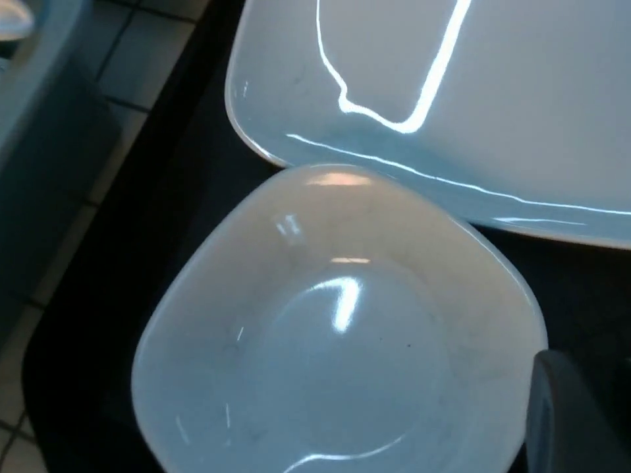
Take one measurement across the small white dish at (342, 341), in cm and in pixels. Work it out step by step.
Physical size ≈ 13.2 cm
Opposite edges: (150, 319), (542, 319)
Size in pixels = 542 − 150 = 392 px
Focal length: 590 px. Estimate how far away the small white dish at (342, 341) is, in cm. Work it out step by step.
Depth = focal length × physical size ÷ size in pixels = 590 × 13.2 ÷ 392 = 19.9 cm
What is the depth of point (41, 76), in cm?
17.6
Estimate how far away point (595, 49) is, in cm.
23.6
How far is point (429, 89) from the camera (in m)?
0.24
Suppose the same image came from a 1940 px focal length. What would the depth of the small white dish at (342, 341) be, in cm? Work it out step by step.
Depth = focal length × physical size ÷ size in pixels = 1940 × 13.2 ÷ 392 = 65.3 cm
